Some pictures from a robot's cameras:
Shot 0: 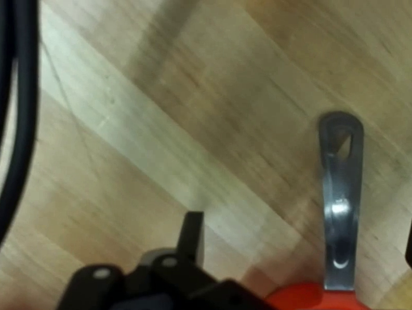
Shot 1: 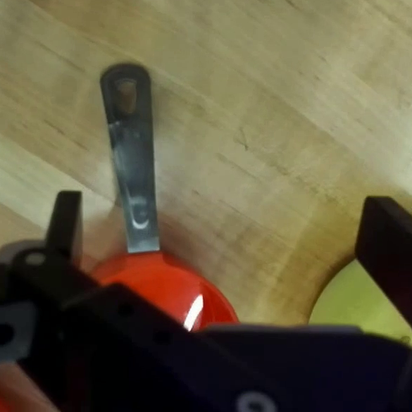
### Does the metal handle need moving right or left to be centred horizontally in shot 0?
left

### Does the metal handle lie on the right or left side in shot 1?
left

